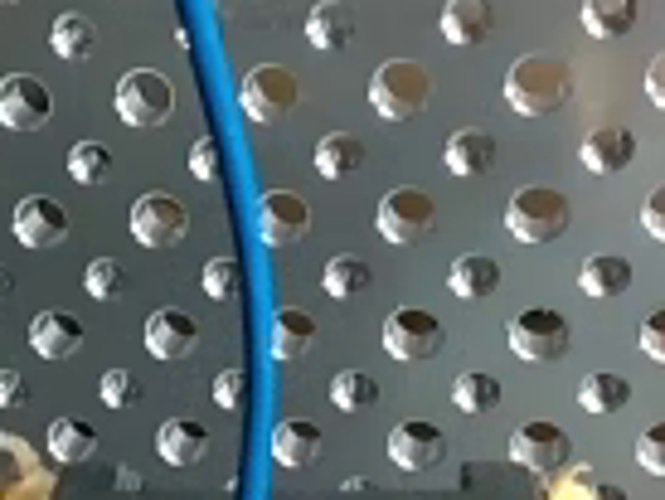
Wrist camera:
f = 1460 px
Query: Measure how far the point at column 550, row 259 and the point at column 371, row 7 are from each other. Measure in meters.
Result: 0.048 m.
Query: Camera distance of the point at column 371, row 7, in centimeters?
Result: 21.8 cm.
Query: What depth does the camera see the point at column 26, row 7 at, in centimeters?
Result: 22.5 cm.
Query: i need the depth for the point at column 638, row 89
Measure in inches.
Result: 8.6 in.
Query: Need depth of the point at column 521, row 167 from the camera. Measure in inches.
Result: 8.8 in.
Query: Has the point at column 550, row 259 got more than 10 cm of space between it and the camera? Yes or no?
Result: Yes.
